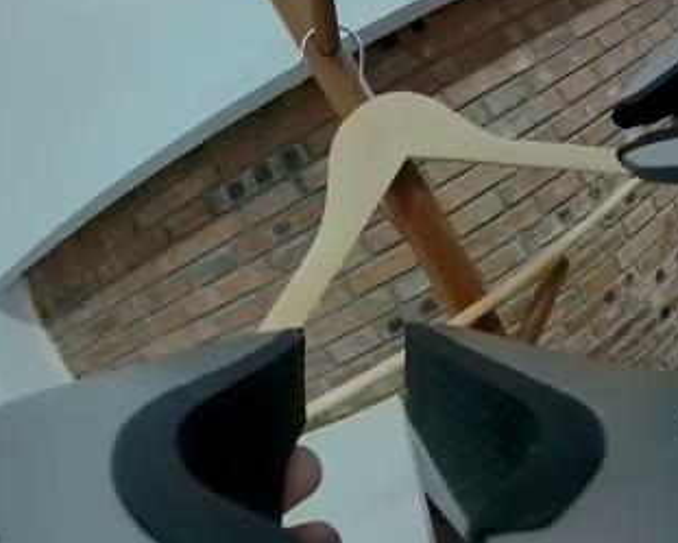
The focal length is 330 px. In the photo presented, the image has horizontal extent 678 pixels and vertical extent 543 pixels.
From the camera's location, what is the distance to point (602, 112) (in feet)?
1.808

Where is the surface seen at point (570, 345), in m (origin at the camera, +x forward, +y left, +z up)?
(0.703, -0.535, -0.203)

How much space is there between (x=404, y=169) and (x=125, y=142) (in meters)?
0.546

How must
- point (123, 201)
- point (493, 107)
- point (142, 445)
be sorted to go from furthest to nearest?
point (123, 201) → point (493, 107) → point (142, 445)

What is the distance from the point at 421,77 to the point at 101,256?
0.836 metres

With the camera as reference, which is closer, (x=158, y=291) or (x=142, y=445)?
(x=142, y=445)

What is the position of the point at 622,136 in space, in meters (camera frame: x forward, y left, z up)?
(0.562, -0.655, 0.267)

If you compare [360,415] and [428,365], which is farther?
[360,415]

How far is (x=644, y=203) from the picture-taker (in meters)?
0.603

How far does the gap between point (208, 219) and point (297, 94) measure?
12.58 inches

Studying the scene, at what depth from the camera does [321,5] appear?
0.157 m

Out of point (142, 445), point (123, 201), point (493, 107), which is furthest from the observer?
point (123, 201)

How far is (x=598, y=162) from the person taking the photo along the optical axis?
8.71 inches

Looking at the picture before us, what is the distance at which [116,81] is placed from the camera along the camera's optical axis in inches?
18.51

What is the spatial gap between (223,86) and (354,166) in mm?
421

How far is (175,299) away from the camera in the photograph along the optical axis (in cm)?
71.9

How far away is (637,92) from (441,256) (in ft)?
0.555

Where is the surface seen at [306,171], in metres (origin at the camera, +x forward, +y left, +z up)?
(0.623, 0.066, 0.195)

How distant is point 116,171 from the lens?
0.521m

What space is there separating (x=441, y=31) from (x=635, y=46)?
0.522m

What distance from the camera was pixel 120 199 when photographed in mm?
664

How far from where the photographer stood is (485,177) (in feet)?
1.994

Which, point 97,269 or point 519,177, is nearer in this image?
point 519,177
